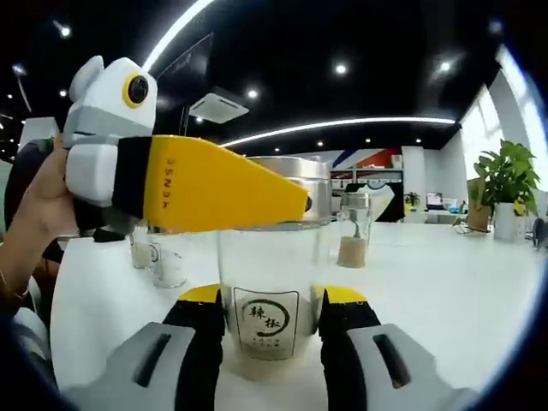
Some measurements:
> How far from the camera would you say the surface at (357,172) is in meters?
4.84
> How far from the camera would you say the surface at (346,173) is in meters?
5.00
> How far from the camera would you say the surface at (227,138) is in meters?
5.20
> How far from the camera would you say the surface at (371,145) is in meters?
4.61
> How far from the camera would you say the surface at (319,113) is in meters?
3.75
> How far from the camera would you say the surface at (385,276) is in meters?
0.22
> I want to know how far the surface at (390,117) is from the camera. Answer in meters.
2.77
